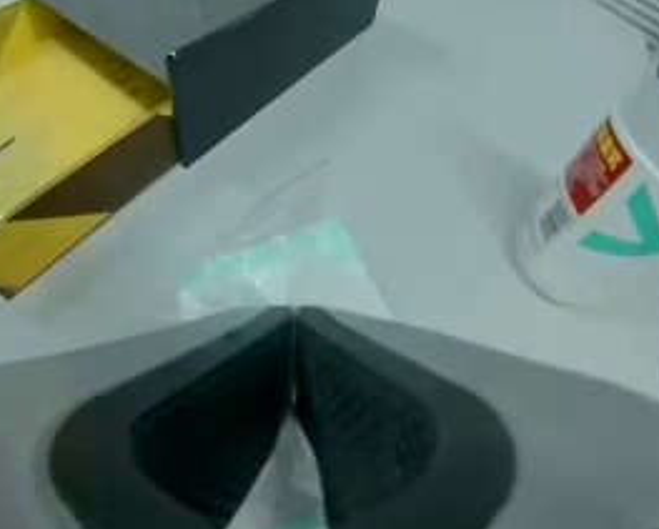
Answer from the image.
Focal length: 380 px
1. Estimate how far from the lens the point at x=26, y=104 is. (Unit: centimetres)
19.9cm.
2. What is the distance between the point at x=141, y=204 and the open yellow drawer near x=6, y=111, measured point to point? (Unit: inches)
5.2in.
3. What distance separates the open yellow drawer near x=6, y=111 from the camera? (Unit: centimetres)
19.3cm.
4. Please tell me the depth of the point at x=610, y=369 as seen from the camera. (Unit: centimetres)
20.8cm.
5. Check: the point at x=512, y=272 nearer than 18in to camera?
Yes.
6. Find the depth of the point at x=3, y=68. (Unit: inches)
8.1in.
